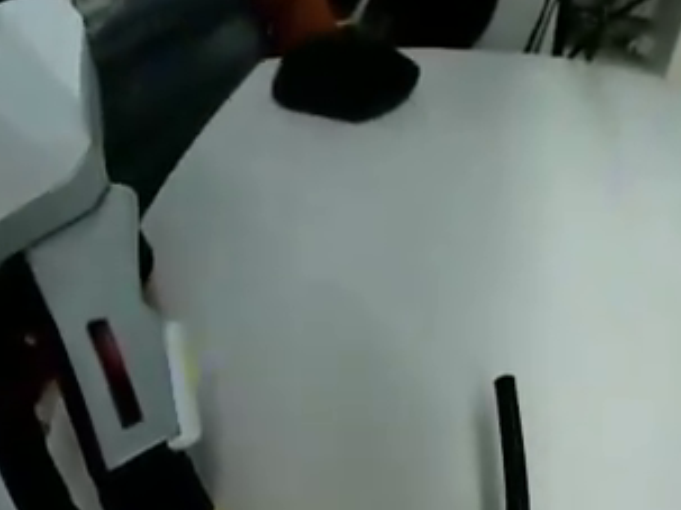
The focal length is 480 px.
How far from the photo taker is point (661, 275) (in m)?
0.17

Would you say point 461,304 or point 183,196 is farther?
point 183,196

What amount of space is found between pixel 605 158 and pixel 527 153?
44mm

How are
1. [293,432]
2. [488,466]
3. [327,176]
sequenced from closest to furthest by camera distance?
[488,466] → [293,432] → [327,176]

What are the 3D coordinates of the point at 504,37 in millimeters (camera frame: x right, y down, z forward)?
(468, -747, 1405)

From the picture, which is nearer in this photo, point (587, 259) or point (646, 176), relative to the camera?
point (587, 259)

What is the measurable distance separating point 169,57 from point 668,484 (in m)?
0.56

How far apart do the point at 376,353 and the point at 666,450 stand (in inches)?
4.34

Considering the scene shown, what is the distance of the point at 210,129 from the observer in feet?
0.99

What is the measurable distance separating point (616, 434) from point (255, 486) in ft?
0.41

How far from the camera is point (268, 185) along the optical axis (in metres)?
0.25

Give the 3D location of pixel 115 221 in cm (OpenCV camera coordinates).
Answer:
(-5.7, -1.1, 11.0)

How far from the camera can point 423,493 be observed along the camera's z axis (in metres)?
0.13

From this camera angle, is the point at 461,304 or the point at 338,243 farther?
the point at 338,243

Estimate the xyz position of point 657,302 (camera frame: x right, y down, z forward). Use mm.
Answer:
(126, 15, 161)

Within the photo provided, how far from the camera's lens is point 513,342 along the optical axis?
6.38 inches

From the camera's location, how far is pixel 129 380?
0.10 meters

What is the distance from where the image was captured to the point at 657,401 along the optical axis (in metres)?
0.13

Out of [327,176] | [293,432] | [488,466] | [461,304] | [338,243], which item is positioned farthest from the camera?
[327,176]

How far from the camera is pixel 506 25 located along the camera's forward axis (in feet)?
4.50

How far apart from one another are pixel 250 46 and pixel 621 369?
0.54 m

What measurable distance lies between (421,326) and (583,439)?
0.236 ft

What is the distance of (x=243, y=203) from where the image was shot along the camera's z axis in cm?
24.4
